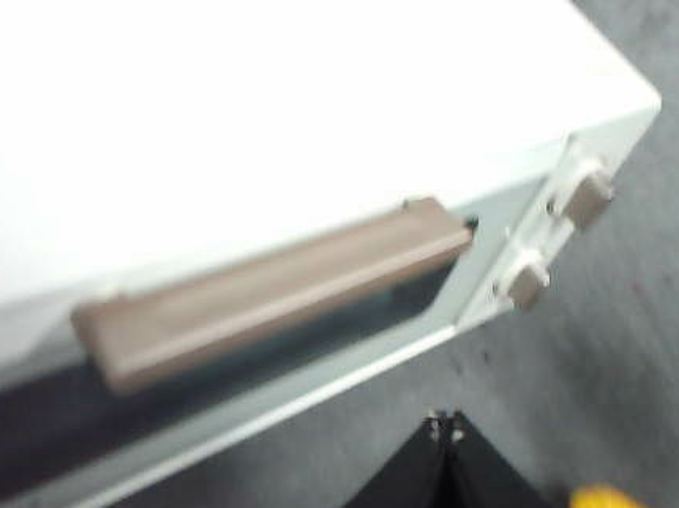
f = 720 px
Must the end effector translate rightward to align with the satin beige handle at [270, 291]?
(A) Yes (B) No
(B) No

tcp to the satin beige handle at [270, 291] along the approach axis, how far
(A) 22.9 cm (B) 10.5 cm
(B) 10.5 cm

